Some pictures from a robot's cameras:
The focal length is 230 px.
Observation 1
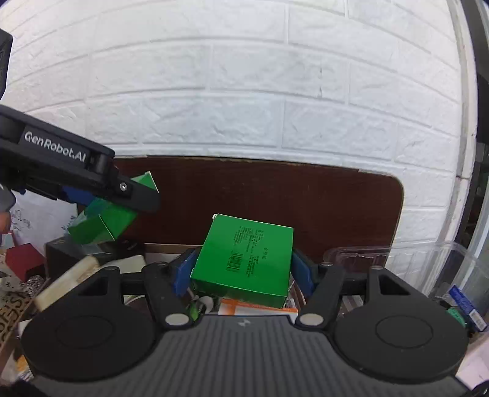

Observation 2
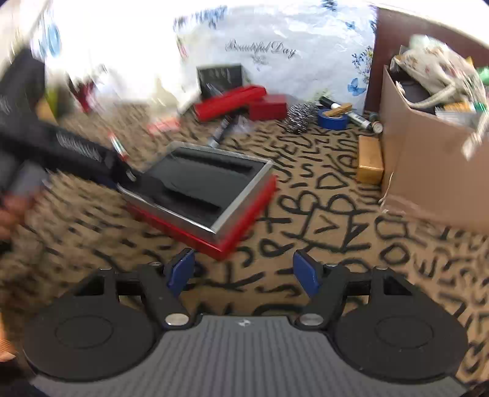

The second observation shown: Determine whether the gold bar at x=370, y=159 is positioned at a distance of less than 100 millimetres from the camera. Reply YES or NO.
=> NO
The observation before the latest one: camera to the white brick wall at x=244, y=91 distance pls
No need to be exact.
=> 275 millimetres
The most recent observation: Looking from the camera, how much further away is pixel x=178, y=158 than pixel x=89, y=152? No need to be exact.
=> 117 millimetres
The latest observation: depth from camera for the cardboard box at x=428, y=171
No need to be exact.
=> 162 millimetres
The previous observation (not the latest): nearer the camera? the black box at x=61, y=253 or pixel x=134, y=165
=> the black box at x=61, y=253
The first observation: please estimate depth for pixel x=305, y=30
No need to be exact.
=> 248 millimetres
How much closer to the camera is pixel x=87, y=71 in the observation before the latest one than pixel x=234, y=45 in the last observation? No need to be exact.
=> 192 millimetres
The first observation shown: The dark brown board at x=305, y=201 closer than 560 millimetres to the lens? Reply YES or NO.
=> YES
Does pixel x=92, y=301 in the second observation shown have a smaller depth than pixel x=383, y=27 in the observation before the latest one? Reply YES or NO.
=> YES
